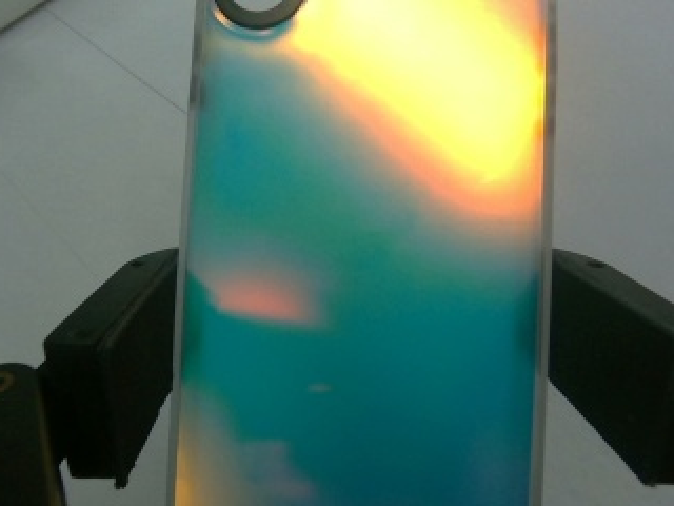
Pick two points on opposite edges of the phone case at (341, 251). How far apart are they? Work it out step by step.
Real span ≈ 6.6 cm
Endpoints: (180, 247), (549, 258)
Span in the image = √((549 - 180)² + (258 - 247)²) = 369 px
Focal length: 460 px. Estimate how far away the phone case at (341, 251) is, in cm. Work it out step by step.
Distance = focal length × real span / span in the image = 460 × 6.6 / 369 = 8.2 cm
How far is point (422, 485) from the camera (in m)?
0.080
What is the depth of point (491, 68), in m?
0.083
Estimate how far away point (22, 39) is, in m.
0.302
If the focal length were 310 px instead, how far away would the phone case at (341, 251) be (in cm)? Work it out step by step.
Distance = focal length × real span / span in the image = 310 × 6.6 / 369 = 5.5 cm
